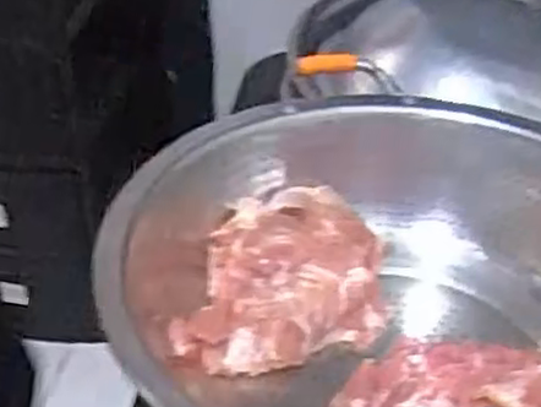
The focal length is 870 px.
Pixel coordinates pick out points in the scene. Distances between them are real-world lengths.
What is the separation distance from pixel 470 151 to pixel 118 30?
753 mm

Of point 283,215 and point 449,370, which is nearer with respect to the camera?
point 449,370

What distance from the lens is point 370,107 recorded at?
668 millimetres

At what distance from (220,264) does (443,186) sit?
0.609 ft

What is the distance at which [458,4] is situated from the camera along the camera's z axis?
2.839 feet

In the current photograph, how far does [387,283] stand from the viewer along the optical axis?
667 mm

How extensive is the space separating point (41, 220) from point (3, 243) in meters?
0.102

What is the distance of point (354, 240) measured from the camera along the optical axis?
0.660 metres

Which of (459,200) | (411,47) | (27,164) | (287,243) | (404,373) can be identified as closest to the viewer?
(404,373)

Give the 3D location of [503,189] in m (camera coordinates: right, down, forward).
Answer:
(0.179, -0.010, 0.665)

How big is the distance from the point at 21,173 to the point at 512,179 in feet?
3.227

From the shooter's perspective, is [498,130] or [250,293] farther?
[498,130]

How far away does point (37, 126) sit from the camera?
1401 millimetres

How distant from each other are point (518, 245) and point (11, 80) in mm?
928

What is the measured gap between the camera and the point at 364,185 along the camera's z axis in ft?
2.209

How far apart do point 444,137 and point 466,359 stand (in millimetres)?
189

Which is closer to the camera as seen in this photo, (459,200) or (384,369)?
(384,369)

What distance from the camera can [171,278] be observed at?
24.54 inches

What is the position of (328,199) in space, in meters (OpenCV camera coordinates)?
(0.045, -0.003, 0.667)

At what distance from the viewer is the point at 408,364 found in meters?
0.557

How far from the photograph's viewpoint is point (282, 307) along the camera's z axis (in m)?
0.578

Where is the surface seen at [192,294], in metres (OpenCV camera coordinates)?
(-0.056, 0.066, 0.623)

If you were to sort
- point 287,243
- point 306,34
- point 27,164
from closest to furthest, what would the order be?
point 287,243, point 306,34, point 27,164
